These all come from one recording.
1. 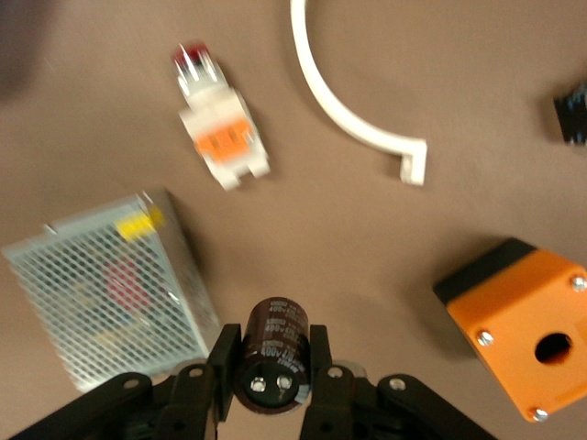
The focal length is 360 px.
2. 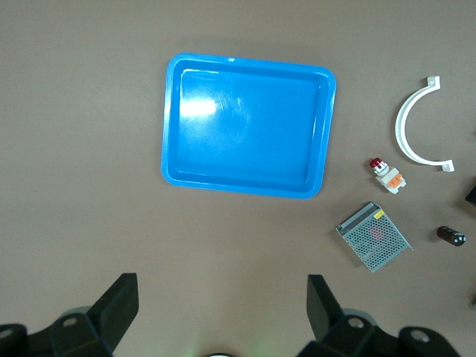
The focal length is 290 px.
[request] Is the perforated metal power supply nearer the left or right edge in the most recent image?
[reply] right
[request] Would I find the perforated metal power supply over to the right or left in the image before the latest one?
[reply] left
